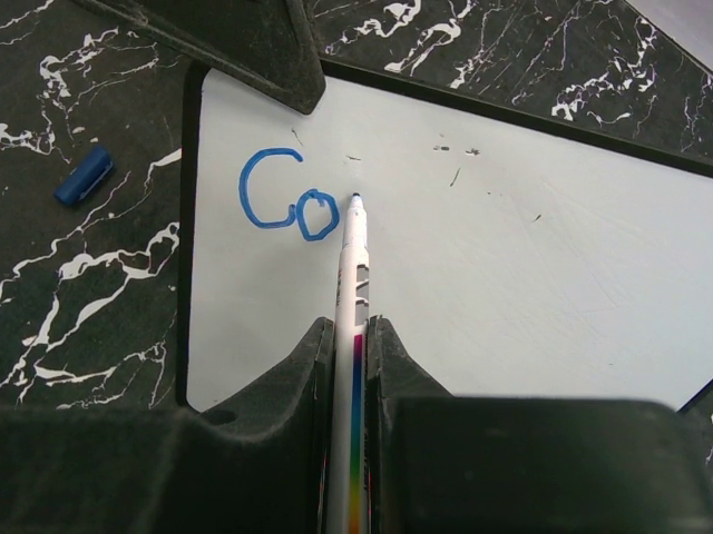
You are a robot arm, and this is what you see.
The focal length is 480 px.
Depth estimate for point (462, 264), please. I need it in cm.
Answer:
21.5cm.
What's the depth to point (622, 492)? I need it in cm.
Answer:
2.9cm.
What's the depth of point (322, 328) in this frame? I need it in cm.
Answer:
13.2cm.
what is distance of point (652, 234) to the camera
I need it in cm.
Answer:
20.3cm.
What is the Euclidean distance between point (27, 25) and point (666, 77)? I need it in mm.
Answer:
550mm.
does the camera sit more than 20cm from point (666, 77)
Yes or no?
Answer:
Yes.
